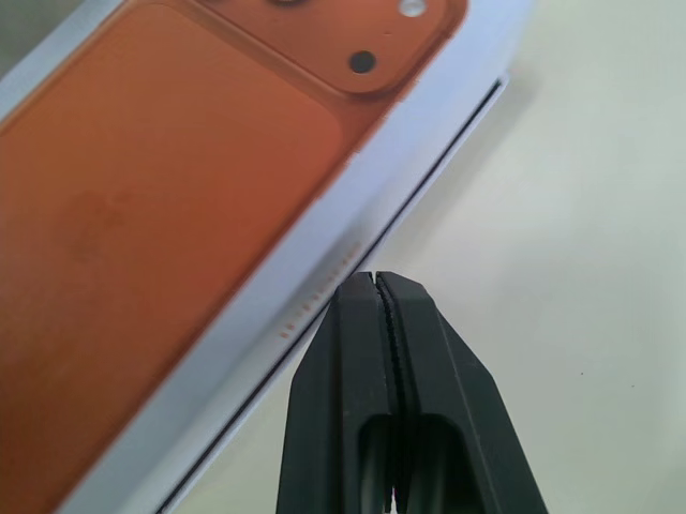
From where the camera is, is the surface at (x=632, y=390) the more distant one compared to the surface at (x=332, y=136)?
Yes.
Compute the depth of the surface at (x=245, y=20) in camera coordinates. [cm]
10.0
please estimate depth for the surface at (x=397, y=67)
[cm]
9.3
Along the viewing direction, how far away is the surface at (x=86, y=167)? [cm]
9.4
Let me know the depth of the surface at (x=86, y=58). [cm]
10.0
